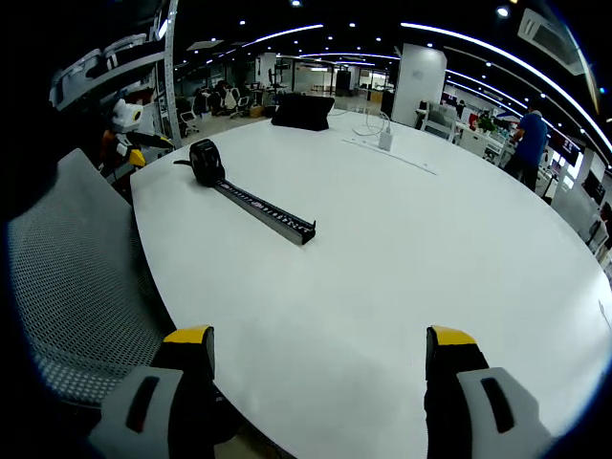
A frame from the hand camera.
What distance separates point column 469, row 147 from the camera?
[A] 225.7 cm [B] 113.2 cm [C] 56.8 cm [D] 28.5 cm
A
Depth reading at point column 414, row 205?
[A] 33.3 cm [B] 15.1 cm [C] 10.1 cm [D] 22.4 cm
A
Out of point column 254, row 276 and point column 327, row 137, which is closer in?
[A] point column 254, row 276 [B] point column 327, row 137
A
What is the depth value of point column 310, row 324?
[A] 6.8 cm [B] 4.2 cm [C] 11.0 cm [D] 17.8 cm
D
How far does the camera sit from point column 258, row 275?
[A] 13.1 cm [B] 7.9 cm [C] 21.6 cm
C
